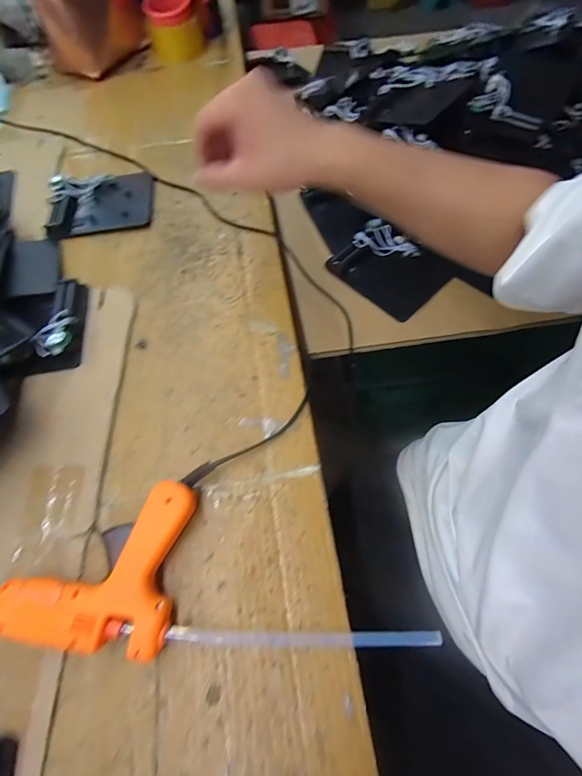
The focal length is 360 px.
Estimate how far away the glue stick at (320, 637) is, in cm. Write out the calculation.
Edges: (165, 636), (442, 643)
Actual size ≈ 19.2 cm
Size in pixels = √((442 − 165)² + (643 − 636)²) = 277 px
Distance = focal length × actual size ÷ size in pixels = 360 × 19.2 ÷ 277 = 25.0 cm
